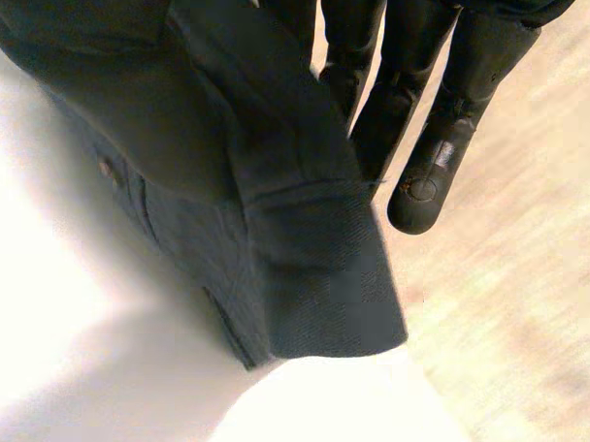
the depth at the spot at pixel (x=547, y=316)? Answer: About 47.2 centimeters
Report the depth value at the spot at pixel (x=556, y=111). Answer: About 47.1 centimeters
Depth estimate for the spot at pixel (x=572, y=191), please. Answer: About 46.3 centimeters
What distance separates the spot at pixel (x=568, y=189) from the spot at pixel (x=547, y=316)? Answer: About 15.9 centimeters
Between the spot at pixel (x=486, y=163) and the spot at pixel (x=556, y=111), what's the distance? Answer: About 9.8 centimeters
